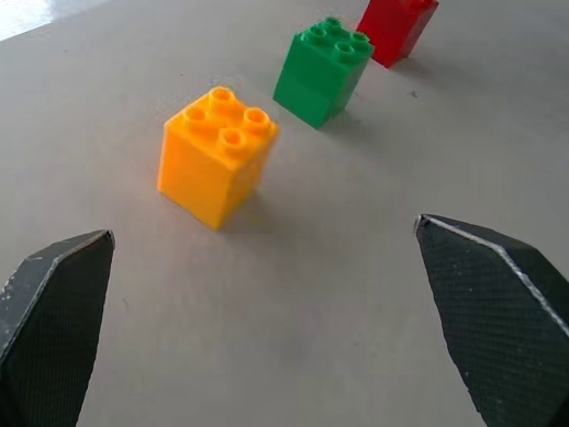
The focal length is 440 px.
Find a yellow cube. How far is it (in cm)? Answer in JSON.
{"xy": [214, 155], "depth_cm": 14.8}
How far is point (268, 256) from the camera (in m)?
0.167
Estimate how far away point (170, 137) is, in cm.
15.3
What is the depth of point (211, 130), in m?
0.153
